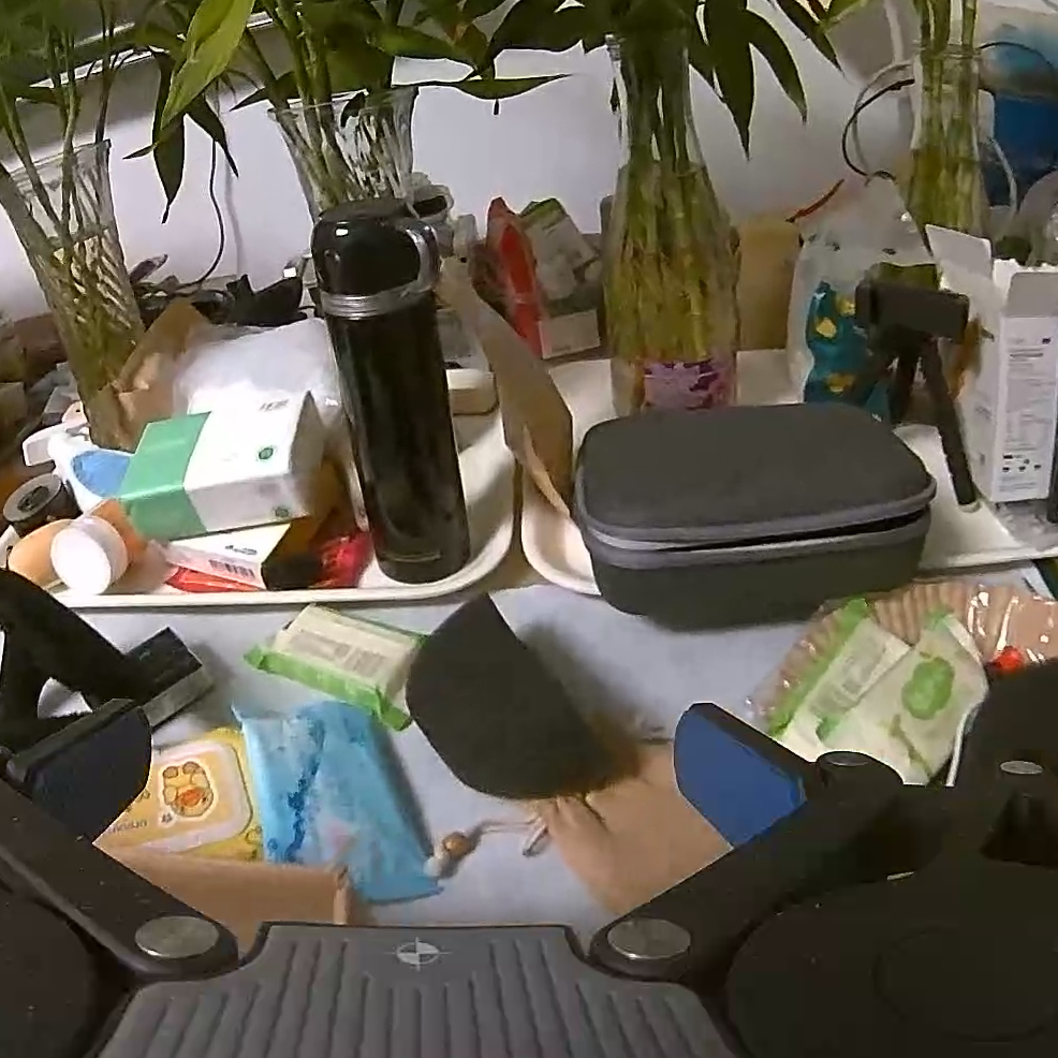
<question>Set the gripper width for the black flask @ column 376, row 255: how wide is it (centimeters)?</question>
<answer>6.0</answer>
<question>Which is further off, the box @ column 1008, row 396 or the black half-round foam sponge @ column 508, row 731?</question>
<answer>box</answer>
